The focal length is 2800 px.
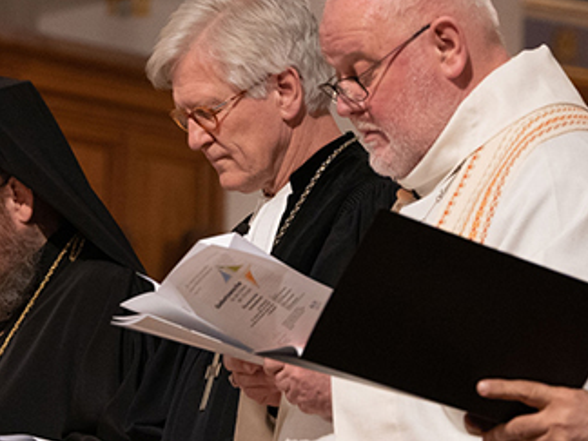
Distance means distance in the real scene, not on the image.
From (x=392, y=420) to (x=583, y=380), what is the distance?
131 cm

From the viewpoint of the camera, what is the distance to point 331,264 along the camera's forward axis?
6.93 metres

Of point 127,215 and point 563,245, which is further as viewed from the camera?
point 127,215

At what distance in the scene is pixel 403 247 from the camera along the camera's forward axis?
13.5 feet

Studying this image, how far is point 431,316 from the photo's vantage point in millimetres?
4173

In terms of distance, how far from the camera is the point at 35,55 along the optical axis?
15.3m

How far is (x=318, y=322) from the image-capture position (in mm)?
4103

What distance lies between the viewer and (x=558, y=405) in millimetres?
4281

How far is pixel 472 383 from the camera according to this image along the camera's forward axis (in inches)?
168

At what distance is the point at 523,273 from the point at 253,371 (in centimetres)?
218

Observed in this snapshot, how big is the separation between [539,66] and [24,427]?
8.44ft

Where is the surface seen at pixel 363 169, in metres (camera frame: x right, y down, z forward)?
(0.19, -0.14, 7.54)

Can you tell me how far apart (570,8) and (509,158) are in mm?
13740

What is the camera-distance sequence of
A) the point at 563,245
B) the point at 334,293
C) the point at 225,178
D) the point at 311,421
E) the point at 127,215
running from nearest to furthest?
the point at 334,293
the point at 563,245
the point at 311,421
the point at 225,178
the point at 127,215

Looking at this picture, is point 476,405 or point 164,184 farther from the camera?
point 164,184

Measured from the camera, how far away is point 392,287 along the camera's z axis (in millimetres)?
4151

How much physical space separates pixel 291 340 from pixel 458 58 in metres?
1.41

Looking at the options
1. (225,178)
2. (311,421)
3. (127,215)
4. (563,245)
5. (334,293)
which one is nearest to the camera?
(334,293)

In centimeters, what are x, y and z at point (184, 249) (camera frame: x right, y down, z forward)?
(-62, 16, 1585)

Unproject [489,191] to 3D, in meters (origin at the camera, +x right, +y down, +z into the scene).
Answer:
(0.41, -0.06, 5.83)

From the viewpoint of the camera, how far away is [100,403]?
26.4 feet

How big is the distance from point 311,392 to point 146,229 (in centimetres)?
1005

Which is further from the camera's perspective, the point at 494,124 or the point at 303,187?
the point at 303,187
